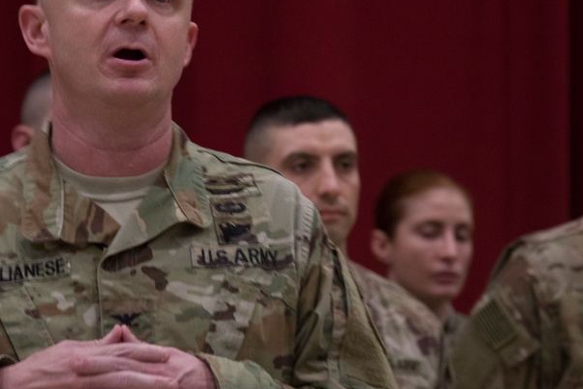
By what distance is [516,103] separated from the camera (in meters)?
9.00

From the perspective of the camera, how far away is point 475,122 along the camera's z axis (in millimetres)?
9044

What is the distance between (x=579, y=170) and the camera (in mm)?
9189

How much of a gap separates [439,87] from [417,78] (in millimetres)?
87

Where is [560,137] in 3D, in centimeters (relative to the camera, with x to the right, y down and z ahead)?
(95, -20, 888)

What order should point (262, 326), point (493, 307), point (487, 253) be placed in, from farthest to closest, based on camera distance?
point (487, 253)
point (493, 307)
point (262, 326)

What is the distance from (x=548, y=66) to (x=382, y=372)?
5430 millimetres

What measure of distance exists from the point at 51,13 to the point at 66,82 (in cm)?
11

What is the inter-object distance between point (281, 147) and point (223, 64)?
2028mm

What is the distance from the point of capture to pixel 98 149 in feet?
11.8

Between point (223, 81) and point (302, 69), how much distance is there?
0.27 meters

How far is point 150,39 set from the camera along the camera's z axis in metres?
3.50

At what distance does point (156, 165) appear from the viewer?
3648mm

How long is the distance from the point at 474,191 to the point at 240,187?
5389mm

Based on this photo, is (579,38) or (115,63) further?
(579,38)

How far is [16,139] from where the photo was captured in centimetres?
688

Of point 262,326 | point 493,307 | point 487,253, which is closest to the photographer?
point 262,326

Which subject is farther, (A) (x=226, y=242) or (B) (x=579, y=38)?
(B) (x=579, y=38)

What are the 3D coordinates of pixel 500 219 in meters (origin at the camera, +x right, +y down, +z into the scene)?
(0.75, 0.09, 9.01)

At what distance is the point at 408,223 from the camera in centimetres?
726

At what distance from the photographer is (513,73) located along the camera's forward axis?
9.01 metres

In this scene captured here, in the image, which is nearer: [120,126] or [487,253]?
[120,126]

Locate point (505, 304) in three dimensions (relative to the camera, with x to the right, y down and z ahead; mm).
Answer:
(526, 272, 6215)
